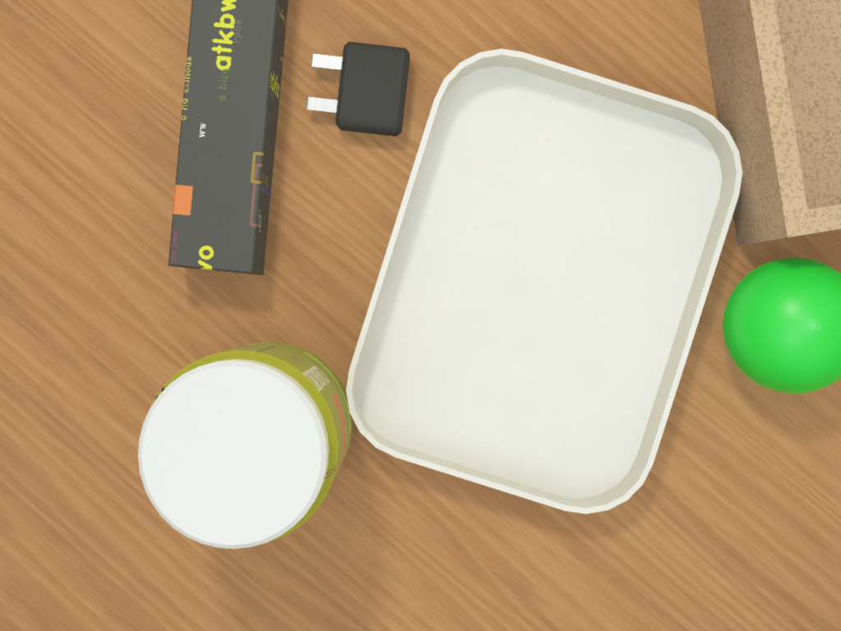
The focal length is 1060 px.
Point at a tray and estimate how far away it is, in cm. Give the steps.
Pixel: (544, 281)
Opposite edges: (480, 483), (608, 79)
Apparent size = √((608 − 480)² + (483 − 79)²) = 424 px
True size ≈ 21.0 cm
Depth = focal length × true size ÷ apparent size = 1060 × 21.0 ÷ 424 = 52.5 cm
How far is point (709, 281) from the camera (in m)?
0.52
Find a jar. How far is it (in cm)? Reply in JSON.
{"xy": [245, 444], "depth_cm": 43.1}
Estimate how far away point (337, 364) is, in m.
0.55
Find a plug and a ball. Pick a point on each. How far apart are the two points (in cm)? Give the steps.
Plug: at (366, 88), depth ≈ 53.1 cm
Ball: at (787, 325), depth ≈ 48.8 cm
Gap in the image plane ≈ 23.0 cm
Depth gap = 53.1 − 48.8 = 4.3 cm
Distance = √(gap in the image plane² + depth gap²) = √(23.0² + 4.3²) = 23.4 cm
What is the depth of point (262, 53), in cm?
51.4
